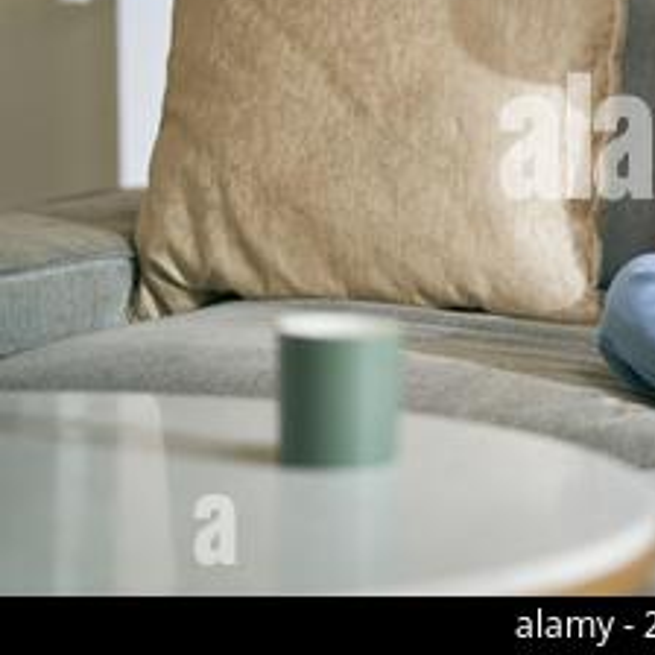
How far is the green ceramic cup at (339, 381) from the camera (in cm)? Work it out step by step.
Edges: (339, 312), (339, 467)
Real size: about 10.0 cm
Size in the image = 467 - 312 = 155 px
Focal length: about 3300 px
Distance = focal length * real size / size in the image = 3300 * 10.0 / 155 = 212.9 cm
